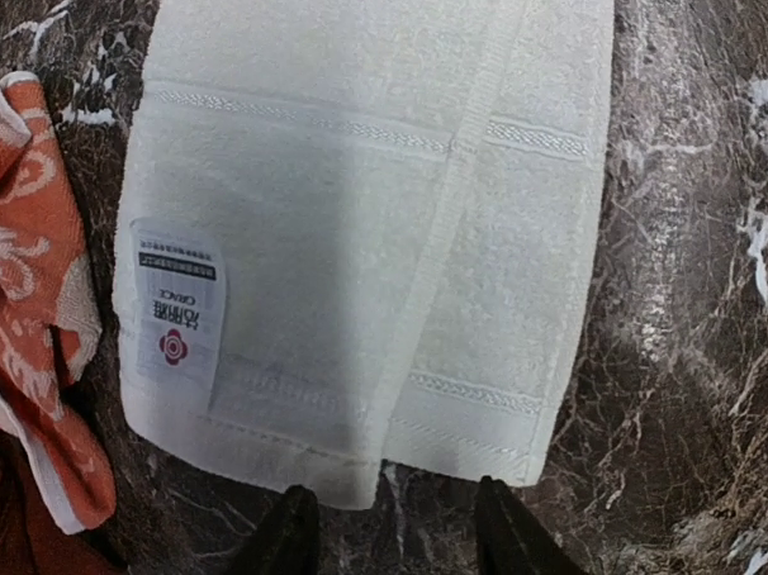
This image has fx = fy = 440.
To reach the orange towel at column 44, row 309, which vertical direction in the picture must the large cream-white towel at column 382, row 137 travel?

down

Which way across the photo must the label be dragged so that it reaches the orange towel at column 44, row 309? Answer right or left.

left

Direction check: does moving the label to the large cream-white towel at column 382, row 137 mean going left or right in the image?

right

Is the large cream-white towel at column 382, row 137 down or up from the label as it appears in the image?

up

